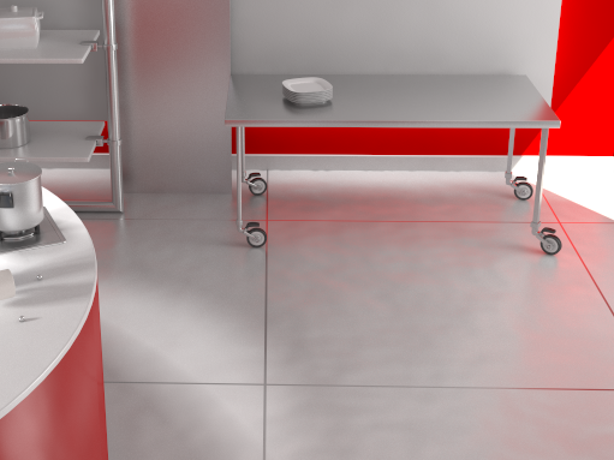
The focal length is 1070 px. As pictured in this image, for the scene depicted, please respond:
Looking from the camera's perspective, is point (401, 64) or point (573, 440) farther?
point (401, 64)

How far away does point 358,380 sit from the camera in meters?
4.25

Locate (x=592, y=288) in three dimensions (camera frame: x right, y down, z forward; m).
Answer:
(1.29, 0.26, 4.97)

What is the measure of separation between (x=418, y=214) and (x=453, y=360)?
1402 millimetres

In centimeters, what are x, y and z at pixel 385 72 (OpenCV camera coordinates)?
(41, -83, 565)

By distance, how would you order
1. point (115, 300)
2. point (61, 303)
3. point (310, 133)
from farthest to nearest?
1. point (310, 133)
2. point (115, 300)
3. point (61, 303)

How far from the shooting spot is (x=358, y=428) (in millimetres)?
3971

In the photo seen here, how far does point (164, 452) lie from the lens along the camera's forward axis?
3.80 m

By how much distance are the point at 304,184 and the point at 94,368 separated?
10.0 ft

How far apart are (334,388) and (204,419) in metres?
0.53

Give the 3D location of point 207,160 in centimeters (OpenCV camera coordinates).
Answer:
(-54, -38, 576)

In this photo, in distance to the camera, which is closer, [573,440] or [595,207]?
[573,440]

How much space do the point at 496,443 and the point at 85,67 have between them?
297 cm

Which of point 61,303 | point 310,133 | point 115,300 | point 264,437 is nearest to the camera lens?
point 61,303

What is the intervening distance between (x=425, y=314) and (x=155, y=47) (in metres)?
1.99

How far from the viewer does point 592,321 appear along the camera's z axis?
471 cm

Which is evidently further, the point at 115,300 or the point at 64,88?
the point at 64,88

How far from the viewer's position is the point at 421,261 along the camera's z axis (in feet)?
17.0

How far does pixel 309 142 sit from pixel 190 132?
78cm

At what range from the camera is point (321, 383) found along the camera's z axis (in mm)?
4220

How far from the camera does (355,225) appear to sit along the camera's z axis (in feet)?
18.1

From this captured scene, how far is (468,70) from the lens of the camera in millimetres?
5656

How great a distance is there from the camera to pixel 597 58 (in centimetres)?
596
